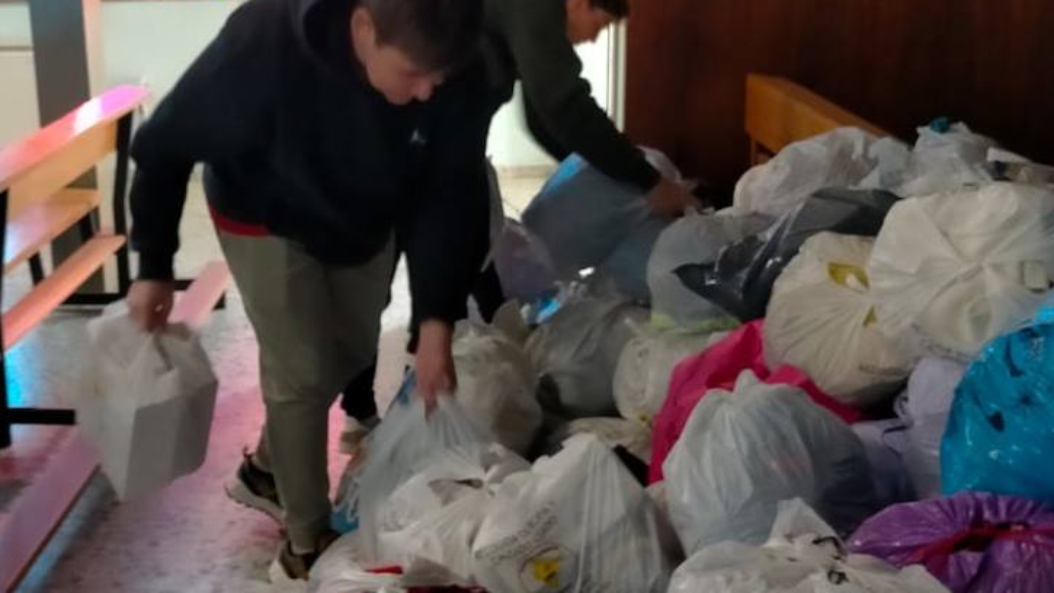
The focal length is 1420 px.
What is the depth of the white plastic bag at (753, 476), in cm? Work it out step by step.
Edges: (655, 486), (877, 486)
True span ≈ 26.9 cm
Span in pixels = 877 − 655 = 222 px
Depth = focal length × true span ÷ span in pixels = 1420 × 26.9 ÷ 222 = 172.1 cm
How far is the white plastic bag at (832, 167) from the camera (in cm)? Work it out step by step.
Edges: (735, 187), (910, 152)
True span ≈ 32.7 cm
Span in pixels = √((910 − 735)² + (187 − 152)²) = 178 px
Depth = focal length × true span ÷ span in pixels = 1420 × 32.7 ÷ 178 = 260.9 cm
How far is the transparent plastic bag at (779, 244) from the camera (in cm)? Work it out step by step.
Edges: (705, 302), (896, 197)
True span ≈ 35.9 cm
Span in pixels = √((896 − 705)² + (302 − 197)²) = 218 px
Depth = focal length × true span ÷ span in pixels = 1420 × 35.9 ÷ 218 = 233.8 cm
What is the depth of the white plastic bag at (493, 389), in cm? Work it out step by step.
Edges: (498, 325), (501, 446)
True span ≈ 22.0 cm
Span in pixels = √((501 − 498)² + (446 − 325)²) = 121 px
Depth = focal length × true span ÷ span in pixels = 1420 × 22.0 ÷ 121 = 258.2 cm
